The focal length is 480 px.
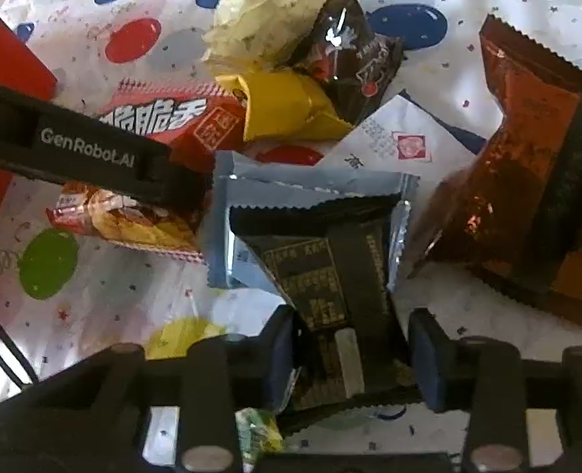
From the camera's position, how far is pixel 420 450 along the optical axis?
15.9 centimetres

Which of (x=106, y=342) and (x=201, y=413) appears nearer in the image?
(x=201, y=413)

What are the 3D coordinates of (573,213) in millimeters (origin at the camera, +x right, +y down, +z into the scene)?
(81, -6, 125)

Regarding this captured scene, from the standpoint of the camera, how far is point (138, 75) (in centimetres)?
28.6

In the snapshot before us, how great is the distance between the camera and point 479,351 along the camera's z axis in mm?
90

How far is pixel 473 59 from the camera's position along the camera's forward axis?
21.2 cm

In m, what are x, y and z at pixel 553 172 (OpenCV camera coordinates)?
(0.076, -0.018, 0.127)

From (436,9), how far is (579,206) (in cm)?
15.6

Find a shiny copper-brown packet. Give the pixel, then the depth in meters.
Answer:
(548, 182), 0.128 meters

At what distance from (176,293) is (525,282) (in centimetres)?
14.5

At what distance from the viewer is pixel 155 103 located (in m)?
0.226

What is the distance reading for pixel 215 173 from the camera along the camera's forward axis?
203 millimetres

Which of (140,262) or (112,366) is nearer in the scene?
(112,366)

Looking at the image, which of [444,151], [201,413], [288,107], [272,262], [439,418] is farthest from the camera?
[288,107]

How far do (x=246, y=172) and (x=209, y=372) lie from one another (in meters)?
0.121

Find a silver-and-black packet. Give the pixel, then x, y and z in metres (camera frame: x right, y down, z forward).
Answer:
(312, 243), at (0.006, 0.002, 0.130)

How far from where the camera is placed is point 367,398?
13.1cm

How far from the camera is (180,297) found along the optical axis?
0.214 metres

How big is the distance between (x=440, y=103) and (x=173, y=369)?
171mm
